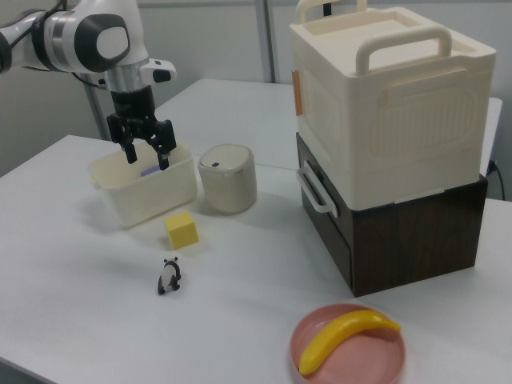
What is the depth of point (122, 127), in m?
0.99
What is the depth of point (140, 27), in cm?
85.0
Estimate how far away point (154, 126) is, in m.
0.93
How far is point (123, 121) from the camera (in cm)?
95.2
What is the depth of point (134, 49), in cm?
84.8
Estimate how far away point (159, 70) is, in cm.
88.1
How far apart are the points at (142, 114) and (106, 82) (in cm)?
8.4
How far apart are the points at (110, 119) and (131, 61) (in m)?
0.16
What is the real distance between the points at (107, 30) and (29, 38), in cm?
12.9
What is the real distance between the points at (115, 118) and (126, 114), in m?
0.08
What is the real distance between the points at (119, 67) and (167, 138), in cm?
15.5
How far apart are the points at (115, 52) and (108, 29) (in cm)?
3.8
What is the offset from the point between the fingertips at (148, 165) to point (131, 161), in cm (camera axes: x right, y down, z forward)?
-3.8, -0.9, 1.2
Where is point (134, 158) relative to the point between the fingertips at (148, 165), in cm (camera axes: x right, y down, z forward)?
-3.4, -1.4, 1.7
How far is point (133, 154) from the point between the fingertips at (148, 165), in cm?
4.4
